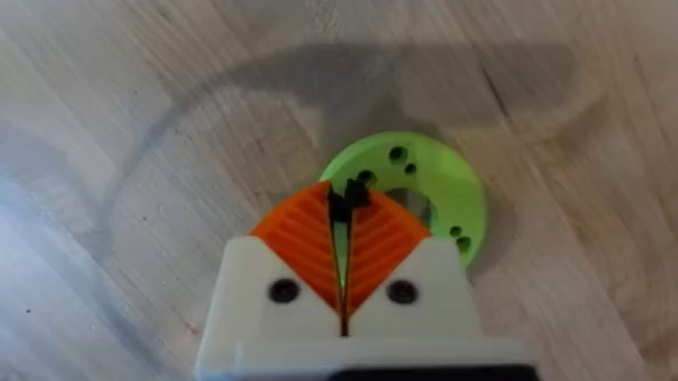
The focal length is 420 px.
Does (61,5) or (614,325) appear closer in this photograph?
(61,5)

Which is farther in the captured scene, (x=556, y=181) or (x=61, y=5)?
(x=556, y=181)

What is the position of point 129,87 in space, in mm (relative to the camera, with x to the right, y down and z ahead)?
(-105, -52, 208)

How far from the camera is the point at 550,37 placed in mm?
213

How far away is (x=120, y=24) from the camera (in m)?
0.20

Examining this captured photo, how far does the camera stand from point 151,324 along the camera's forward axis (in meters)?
0.23

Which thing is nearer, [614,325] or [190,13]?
[190,13]

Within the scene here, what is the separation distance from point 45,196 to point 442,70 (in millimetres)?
217

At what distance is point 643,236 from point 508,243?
7.7cm

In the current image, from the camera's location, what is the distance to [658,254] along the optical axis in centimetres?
24.1

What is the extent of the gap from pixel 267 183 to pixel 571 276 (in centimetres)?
18.0

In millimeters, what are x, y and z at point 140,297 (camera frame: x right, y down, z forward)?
(-110, 59, 230)

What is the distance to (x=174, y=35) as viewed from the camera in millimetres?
204

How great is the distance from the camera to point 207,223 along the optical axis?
22.4 centimetres

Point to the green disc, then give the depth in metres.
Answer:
(449, 194), 0.211 metres

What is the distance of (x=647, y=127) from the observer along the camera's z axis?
22.5 centimetres

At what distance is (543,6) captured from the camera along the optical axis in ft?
0.69

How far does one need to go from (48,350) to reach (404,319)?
0.22 metres
